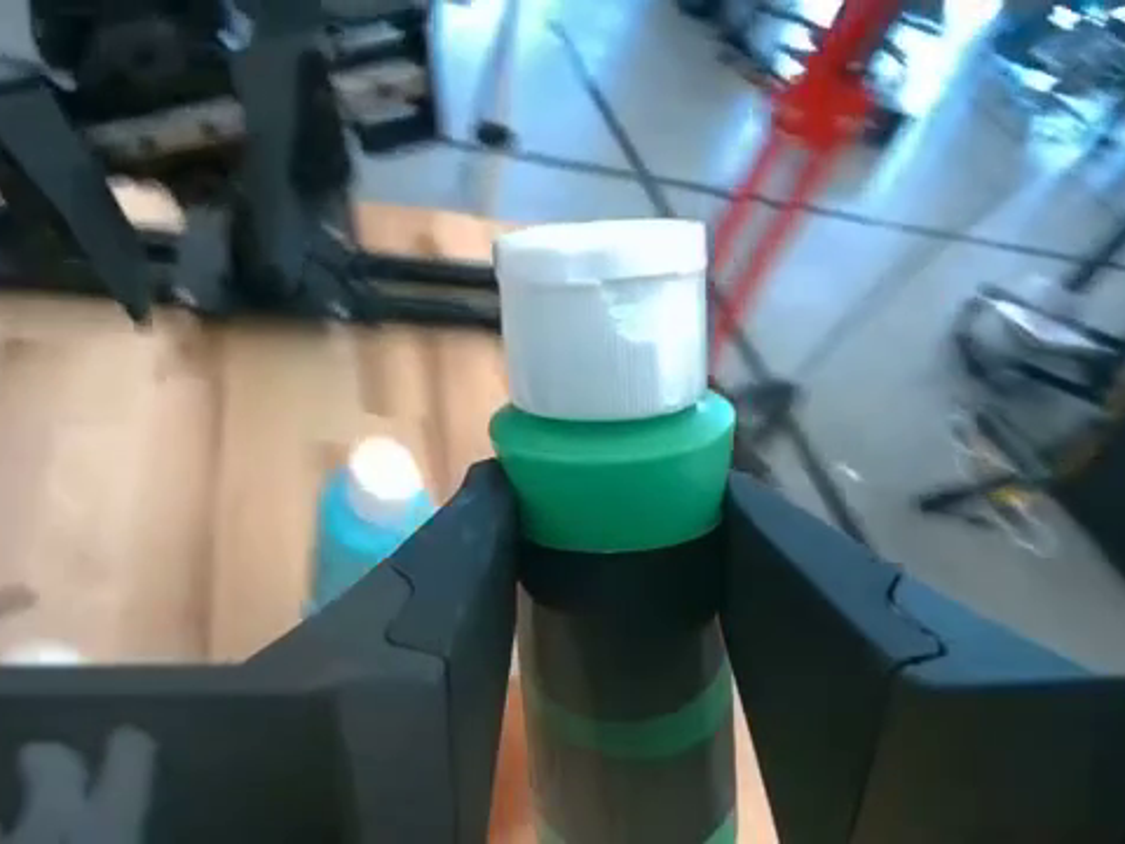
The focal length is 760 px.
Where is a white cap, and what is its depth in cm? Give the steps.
Pixel: (598, 280)
Opposite edges: (502, 324), (704, 316)
Apparent size = sqrt((704 - 502)^2 + (324 - 316)^2) = 202 px
True size: about 2.5 cm
Distance = focal length * true size / apparent size = 760 * 2.5 / 202 = 9.4 cm
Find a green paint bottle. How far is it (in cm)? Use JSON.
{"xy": [615, 423], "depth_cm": 9.5}
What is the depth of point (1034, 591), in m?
1.92
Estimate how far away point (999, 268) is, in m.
3.34
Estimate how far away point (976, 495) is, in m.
2.06
